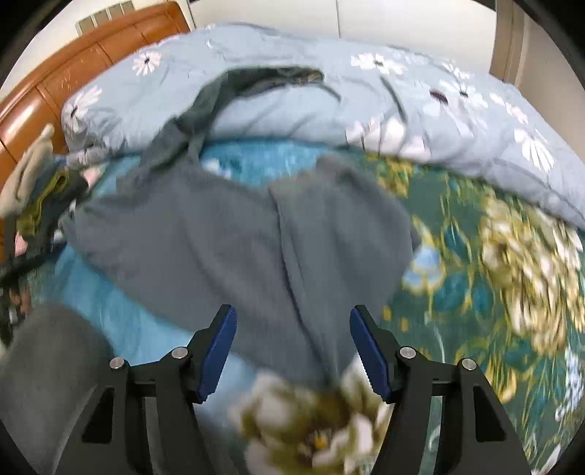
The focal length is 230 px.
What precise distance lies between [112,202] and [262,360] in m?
0.405

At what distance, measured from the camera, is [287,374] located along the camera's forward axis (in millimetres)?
180

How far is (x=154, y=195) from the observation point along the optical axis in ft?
1.040

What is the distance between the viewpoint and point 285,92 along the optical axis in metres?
0.362

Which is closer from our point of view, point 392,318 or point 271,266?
point 392,318

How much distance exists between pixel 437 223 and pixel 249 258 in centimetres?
22.4

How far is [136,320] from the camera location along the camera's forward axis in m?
0.240

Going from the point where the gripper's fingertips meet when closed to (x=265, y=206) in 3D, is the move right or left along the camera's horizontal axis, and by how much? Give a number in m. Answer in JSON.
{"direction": "left", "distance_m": 0.030}

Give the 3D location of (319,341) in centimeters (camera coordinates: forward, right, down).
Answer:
(18.6, 2.5, 8.1)

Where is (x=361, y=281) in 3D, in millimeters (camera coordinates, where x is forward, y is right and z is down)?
(202, 67, 29)

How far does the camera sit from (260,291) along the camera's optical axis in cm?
21.8

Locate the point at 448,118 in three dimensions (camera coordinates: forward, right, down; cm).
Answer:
(26.0, 26.7, -22.5)

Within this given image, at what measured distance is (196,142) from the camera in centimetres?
33.6

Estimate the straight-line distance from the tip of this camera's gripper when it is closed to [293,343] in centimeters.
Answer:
7.9

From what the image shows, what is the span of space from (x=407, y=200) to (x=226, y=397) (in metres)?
0.302

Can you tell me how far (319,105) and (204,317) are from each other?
369mm

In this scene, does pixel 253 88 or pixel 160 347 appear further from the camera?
pixel 253 88

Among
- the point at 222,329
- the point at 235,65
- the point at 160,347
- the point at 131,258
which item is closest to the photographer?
the point at 222,329

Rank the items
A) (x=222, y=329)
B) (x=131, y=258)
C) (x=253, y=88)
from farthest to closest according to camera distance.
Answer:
(x=253, y=88) > (x=131, y=258) > (x=222, y=329)

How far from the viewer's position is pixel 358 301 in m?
0.196

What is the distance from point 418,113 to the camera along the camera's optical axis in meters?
0.276

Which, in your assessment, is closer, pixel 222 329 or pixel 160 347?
pixel 222 329

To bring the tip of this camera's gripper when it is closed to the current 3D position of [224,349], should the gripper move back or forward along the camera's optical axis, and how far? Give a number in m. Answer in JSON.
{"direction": "back", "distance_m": 0.039}

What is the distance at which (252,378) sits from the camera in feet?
0.603

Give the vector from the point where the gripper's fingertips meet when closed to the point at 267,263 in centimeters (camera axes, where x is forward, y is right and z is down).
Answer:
(9.9, -2.5, -2.4)

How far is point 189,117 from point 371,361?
43.5 cm

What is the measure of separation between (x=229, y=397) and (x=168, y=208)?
27.1cm
